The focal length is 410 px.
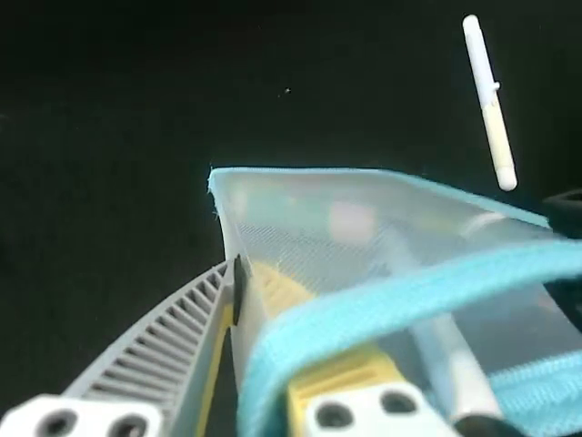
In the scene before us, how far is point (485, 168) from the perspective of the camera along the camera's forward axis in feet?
0.982

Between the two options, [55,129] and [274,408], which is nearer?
[274,408]

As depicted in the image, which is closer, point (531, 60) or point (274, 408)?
point (274, 408)

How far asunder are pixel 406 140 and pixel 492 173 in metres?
0.064

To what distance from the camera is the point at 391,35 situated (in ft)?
1.099

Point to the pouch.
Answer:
[364, 237]

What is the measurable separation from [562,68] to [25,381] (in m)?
0.444

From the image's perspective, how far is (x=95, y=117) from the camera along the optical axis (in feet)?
1.021

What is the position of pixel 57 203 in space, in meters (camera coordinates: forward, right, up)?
(0.291, -0.156, 0.007)

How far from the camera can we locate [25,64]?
32.6cm

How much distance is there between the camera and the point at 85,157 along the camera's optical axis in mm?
301

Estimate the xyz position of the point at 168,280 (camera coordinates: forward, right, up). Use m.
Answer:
(0.274, -0.075, -0.045)

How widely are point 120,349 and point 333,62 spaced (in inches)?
11.38

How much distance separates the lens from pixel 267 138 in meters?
0.305

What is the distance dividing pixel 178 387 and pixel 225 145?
236 millimetres

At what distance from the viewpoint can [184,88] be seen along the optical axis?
31.9cm

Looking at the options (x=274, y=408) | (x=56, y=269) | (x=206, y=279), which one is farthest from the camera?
(x=56, y=269)

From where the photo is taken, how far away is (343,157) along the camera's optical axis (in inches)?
11.81
